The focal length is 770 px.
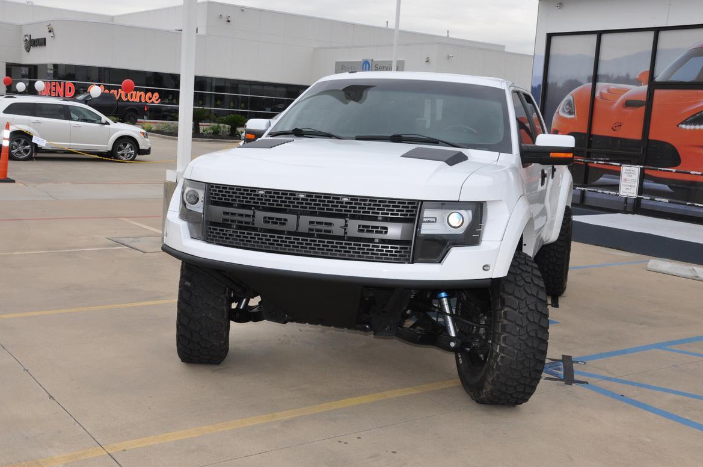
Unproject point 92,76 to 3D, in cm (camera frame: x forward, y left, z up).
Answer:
(4469, 1499, 910)

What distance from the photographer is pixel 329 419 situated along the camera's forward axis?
4489 mm

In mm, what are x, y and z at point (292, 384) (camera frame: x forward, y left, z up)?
(5046, 385, -987)

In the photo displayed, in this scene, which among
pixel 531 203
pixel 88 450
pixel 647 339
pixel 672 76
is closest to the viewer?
pixel 88 450

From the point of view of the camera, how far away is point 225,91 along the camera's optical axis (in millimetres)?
48505

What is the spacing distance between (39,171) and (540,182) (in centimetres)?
1506

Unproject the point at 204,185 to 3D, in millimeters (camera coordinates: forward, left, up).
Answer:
(4572, 868, 283)

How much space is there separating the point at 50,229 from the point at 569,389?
7797 millimetres

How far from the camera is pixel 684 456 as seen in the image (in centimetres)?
417

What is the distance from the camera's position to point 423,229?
417 centimetres

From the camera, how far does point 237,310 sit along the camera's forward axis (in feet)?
16.8

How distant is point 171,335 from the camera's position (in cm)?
599

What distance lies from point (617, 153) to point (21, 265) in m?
11.3

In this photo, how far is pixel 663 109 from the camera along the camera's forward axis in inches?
561

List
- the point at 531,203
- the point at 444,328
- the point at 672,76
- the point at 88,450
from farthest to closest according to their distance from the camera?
the point at 672,76, the point at 531,203, the point at 444,328, the point at 88,450

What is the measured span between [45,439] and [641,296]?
6364mm

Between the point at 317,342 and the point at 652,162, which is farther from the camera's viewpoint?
the point at 652,162

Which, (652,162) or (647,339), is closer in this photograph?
(647,339)

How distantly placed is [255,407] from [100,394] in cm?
95

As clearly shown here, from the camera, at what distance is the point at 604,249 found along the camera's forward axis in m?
11.5

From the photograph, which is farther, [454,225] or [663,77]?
[663,77]

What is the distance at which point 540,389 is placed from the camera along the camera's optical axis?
16.9 feet

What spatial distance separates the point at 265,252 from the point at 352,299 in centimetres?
56
